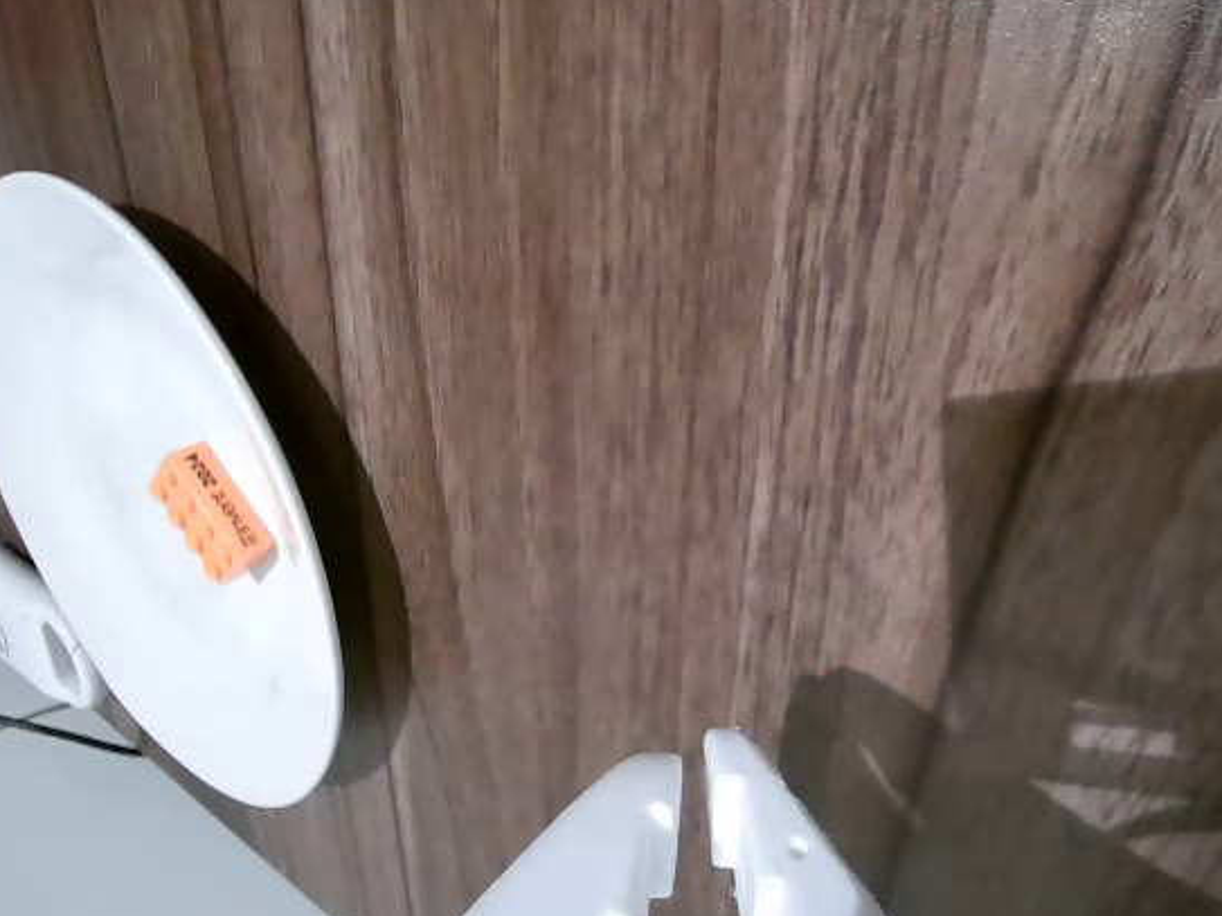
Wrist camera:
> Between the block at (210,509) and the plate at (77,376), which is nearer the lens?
block
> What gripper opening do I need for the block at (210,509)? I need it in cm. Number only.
2.2
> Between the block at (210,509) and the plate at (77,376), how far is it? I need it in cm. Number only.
10.3
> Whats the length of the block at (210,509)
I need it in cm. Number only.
4.3
